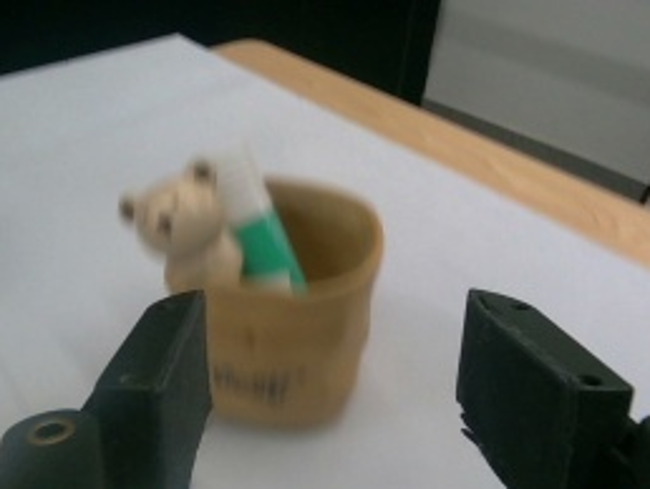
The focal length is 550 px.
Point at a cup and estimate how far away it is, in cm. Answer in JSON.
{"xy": [296, 341], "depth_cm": 18.1}
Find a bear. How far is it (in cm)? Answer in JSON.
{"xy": [175, 220], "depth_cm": 16.4}
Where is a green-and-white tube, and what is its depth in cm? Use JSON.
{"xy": [255, 228], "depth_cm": 18.3}
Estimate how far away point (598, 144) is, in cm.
147.8
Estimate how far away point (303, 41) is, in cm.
125.0
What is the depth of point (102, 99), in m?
0.455
